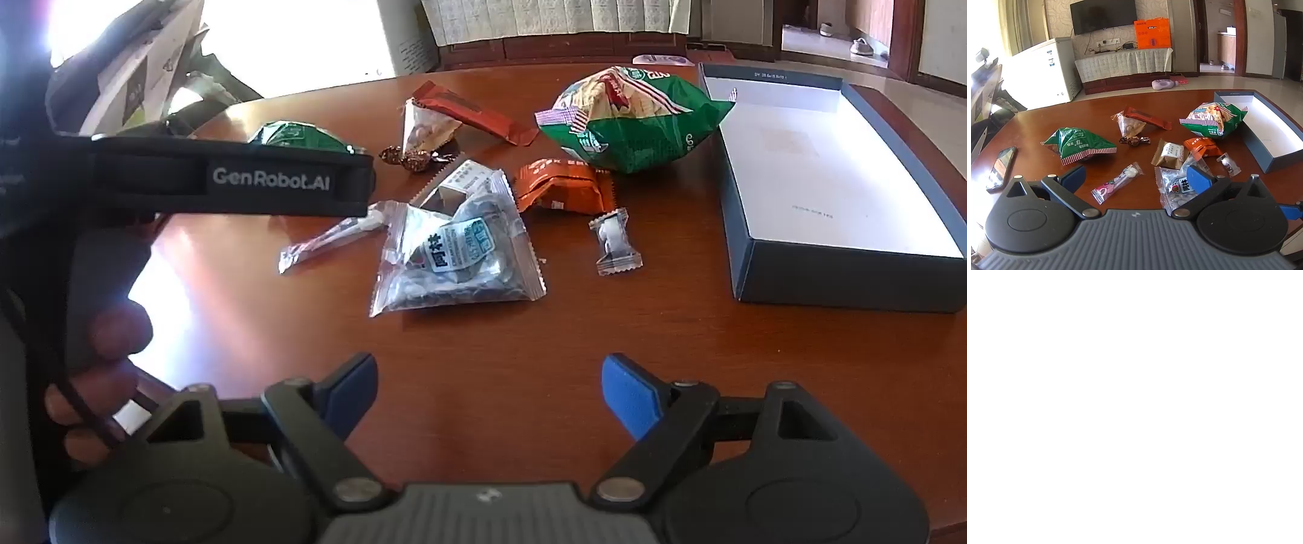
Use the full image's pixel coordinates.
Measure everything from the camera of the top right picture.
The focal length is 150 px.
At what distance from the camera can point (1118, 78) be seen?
6.217 ft

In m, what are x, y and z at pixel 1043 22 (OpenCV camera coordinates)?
(-1.478, -1.661, 1.637)

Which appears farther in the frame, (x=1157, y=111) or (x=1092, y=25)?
(x=1092, y=25)

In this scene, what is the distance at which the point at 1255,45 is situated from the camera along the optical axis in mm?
1830

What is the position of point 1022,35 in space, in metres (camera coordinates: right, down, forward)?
(-1.799, -1.470, 1.572)

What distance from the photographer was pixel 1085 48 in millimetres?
1991

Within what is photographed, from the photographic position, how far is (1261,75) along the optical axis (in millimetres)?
2126

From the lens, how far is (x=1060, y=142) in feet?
0.903

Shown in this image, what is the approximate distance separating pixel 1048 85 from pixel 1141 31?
1.310m

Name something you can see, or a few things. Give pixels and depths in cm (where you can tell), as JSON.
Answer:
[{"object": "large green puffed bag", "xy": [1212, 119], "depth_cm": 24.7}, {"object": "brown wooden table", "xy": [1033, 129], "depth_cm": 44.9}, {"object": "phone", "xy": [1002, 166]}, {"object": "open blue box", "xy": [1270, 129]}, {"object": "brown bar", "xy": [1149, 118], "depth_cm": 35.8}, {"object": "clear seed packet", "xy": [1173, 189]}]

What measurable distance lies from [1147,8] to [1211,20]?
2010mm

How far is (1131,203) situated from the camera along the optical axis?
0.701 feet

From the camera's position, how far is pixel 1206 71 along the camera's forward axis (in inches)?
97.60

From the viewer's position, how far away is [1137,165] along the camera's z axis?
10.53 inches

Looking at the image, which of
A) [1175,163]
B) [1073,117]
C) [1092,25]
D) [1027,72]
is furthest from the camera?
[1092,25]

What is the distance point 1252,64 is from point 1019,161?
322.1 cm

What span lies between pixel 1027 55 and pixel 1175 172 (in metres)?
2.067
